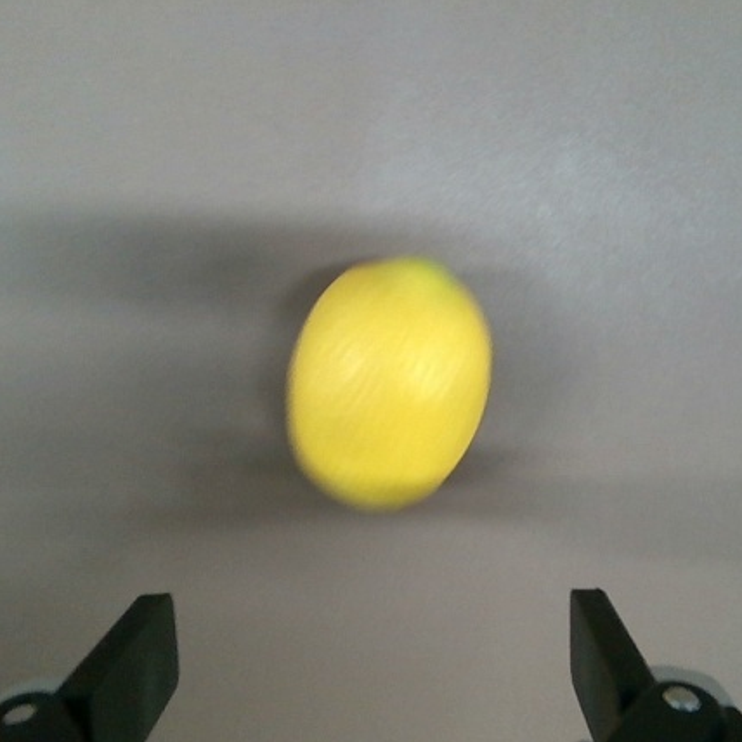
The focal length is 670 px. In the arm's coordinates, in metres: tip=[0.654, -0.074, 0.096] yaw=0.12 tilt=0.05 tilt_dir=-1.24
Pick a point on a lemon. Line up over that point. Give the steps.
Lemon: pixel (390, 384)
Going straight down, the gripper lands at: (385, 477)
Gap right in the image ~ 0.004 m
Gap up in the image ~ 0.047 m
Image right, in the arm's axes = (cos(yaw), sin(yaw)) = (cos(0.12), sin(0.12)) = (0.993, 0.120)
Image up, in the arm's axes = (-sin(yaw), cos(yaw)) = (-0.120, 0.993)
Move = gap right * image right + gap up * image up = 0.004 * (0.993, 0.120) + 0.047 * (-0.120, 0.993) = (-0.002, 0.047) m
Target = tip + move = (0.654, -0.074) + (-0.002, 0.047) = (0.652, -0.027) m
Distance to move = sqrt((-0.002)**2 + 0.047**2) = 0.047 m
Lined up before the move (within 0.02 m)? 0.047 >= 0.02, so no
